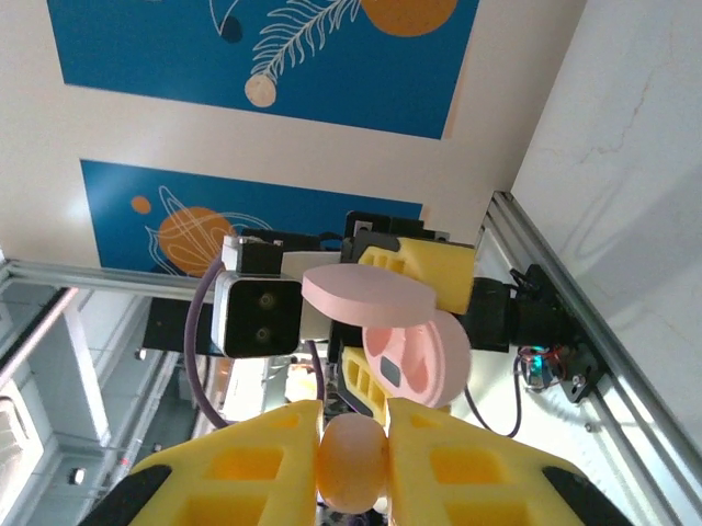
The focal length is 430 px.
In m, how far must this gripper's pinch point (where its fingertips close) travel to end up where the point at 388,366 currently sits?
0.082

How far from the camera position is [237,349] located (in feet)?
0.698

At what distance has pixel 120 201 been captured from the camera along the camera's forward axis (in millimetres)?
783

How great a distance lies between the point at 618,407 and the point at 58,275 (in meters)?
0.961

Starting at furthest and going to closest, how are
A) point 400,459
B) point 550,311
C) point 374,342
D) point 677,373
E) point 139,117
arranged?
point 139,117, point 550,311, point 677,373, point 374,342, point 400,459

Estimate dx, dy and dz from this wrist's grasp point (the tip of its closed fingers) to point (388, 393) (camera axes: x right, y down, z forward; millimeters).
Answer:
(15, 21, 87)

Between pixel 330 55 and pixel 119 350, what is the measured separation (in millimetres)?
5026

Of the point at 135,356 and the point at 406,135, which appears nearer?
the point at 406,135

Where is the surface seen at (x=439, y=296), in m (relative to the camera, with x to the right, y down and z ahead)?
(0.035, 0.013, 0.167)

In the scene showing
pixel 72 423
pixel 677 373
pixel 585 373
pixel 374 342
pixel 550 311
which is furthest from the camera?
pixel 72 423

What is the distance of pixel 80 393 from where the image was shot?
4024 mm

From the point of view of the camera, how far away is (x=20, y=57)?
647mm

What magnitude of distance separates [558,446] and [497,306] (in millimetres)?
196

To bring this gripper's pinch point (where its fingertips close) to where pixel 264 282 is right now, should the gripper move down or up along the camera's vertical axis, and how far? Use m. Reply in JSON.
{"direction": "up", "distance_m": 0.024}

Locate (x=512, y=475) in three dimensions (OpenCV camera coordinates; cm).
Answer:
(2.3, 3.0, 6.1)

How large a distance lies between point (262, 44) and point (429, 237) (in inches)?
21.12

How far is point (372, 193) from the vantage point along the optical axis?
30.99 inches

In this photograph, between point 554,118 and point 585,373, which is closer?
point 585,373

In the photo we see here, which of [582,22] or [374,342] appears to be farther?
[582,22]

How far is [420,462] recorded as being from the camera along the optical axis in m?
0.064

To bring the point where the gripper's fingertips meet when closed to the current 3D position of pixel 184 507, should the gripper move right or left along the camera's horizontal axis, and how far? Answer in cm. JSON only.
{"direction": "left", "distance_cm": 2.3}

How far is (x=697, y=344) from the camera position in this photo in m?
0.360

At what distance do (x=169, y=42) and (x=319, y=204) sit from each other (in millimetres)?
347

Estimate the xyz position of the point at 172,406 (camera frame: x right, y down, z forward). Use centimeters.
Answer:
(-213.1, 173.1, 518.5)

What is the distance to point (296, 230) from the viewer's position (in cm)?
82.9

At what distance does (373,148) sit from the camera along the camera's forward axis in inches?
29.08

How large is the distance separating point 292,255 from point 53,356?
14.505 ft
